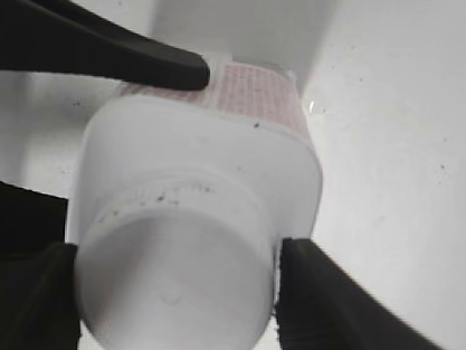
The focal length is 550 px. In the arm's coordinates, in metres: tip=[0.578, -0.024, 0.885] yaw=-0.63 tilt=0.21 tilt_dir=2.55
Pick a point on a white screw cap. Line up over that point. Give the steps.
White screw cap: pixel (174, 293)
Going straight down, the gripper lands at: (180, 281)
Error right in the picture ≈ 0.002 m
Error up in the picture ≈ 0.010 m (measured in the arm's xy plane; from this camera angle, the point appears below the landing spot)
Picture right, in the arm's axes = (cos(yaw), sin(yaw)) = (cos(-0.63), sin(-0.63)) = (0.808, -0.589)
Picture up, in the arm's axes = (-sin(yaw), cos(yaw)) = (0.589, 0.808)
Move = error right · picture right + error up · picture up = 0.002 · (0.808, -0.589) + 0.010 · (0.589, 0.808) = (0.008, 0.007) m
New position = tip + move = (0.578, -0.024) + (0.008, 0.007) = (0.586, -0.017) m
Distance to move = √(0.008² + 0.007²) = 0.011 m
Lined up before the move (within 0.02 m)? 0.011 < 0.02, so yes
